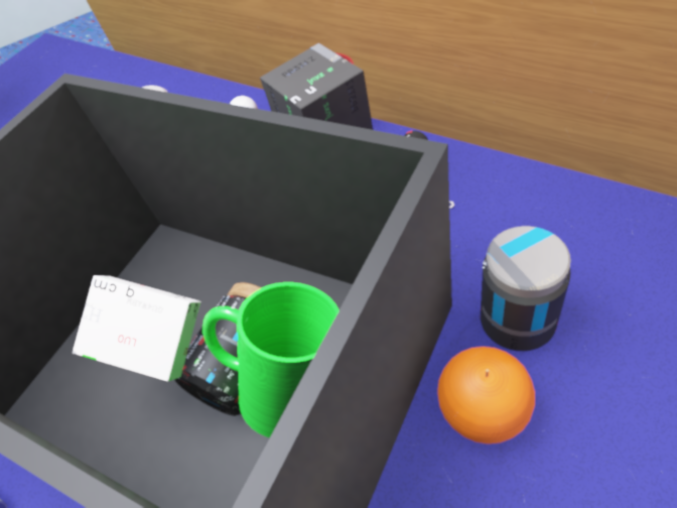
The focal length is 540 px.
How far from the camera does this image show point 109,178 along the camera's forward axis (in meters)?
0.61

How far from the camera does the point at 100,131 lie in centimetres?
57.8

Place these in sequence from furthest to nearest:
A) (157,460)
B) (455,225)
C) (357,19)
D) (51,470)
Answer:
(357,19) > (455,225) > (157,460) > (51,470)

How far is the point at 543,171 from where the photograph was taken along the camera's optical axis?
0.64 meters

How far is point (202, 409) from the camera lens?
21.01 inches

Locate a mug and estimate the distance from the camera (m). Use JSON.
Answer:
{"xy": [277, 334], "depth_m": 0.468}

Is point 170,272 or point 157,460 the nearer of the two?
point 157,460

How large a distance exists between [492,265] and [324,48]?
272 mm

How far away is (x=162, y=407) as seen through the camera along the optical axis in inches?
21.37

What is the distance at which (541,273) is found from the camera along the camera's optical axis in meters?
0.44

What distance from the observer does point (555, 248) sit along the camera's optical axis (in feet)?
1.47

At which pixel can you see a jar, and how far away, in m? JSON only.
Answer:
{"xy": [524, 287], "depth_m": 0.432}

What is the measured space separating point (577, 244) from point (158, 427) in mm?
468

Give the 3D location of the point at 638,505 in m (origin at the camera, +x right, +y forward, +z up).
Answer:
(0.234, 0.421, -0.196)

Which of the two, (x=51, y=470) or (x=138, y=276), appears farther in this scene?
(x=138, y=276)

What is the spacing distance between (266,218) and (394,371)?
0.743ft

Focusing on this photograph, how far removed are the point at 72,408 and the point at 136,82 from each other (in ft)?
1.93

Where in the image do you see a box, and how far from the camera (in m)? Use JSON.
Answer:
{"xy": [136, 328], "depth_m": 0.457}

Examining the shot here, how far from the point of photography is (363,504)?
0.44m

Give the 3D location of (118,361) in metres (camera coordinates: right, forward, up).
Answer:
(-0.185, 0.456, -0.090)
